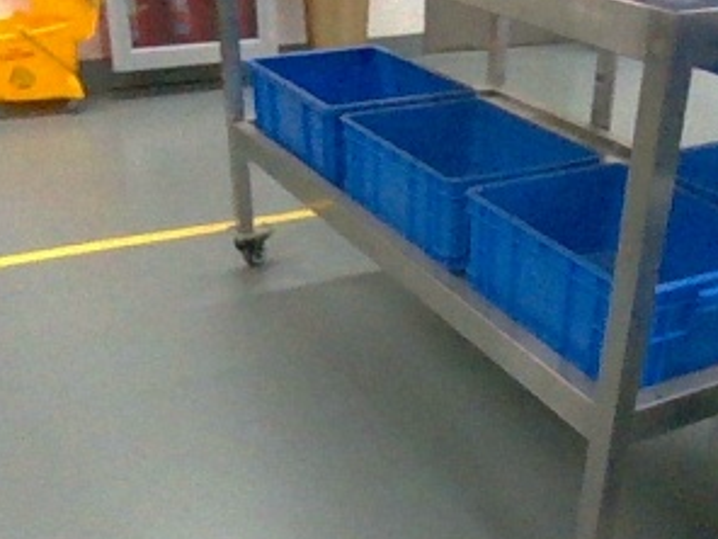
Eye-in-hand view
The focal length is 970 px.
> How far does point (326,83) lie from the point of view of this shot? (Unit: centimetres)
245.5 centimetres from the camera.
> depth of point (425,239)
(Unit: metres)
That's 1.744 metres.
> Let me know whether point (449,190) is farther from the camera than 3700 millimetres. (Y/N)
N.
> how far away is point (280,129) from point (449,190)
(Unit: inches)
30.2 inches
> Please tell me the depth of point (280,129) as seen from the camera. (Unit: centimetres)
About 230.1 centimetres.
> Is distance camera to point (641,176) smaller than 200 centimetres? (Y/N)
Y.
